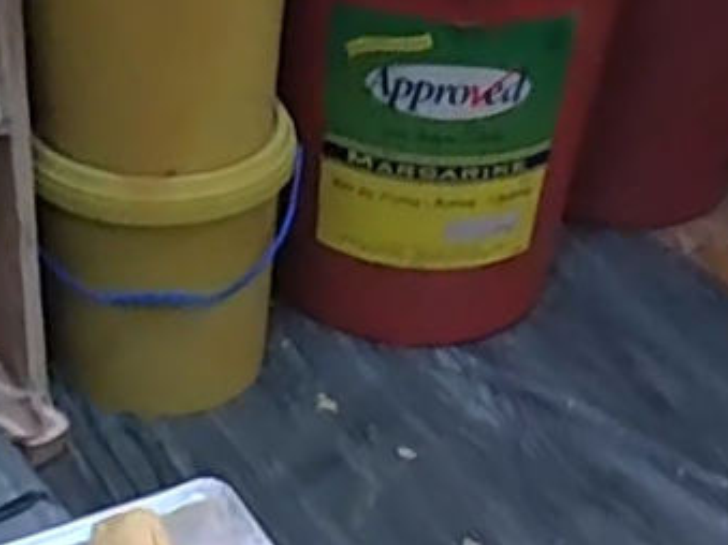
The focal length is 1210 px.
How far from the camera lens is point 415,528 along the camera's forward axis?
1.260 metres

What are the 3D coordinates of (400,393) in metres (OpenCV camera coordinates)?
(0.043, 0.144, 1.430)

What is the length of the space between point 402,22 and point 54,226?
0.413 metres

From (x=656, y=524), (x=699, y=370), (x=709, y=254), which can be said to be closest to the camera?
(x=656, y=524)

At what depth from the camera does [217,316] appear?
1.342m

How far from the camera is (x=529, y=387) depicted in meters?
1.471

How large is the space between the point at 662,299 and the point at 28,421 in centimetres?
85.7

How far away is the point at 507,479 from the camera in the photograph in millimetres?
1344

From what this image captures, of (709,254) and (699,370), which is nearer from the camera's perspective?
(699,370)

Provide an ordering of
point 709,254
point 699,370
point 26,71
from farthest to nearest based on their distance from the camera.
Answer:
1. point 709,254
2. point 699,370
3. point 26,71

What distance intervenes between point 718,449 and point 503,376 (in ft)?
0.870

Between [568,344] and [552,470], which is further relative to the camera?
[568,344]

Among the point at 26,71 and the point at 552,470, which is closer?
the point at 26,71

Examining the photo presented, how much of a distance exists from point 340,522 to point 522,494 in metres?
0.227

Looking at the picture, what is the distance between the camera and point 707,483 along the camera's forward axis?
1.341 meters

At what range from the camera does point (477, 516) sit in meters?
1.291

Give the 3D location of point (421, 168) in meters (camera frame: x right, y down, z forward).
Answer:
(0.064, -0.114, 1.356)

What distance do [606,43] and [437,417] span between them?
0.482 meters

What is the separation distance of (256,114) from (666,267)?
71.3cm

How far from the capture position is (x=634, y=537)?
4.179 feet

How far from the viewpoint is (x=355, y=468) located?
1274mm

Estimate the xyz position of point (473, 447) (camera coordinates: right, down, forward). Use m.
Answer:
(0.125, 0.200, 1.373)

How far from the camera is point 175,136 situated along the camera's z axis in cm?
115.9
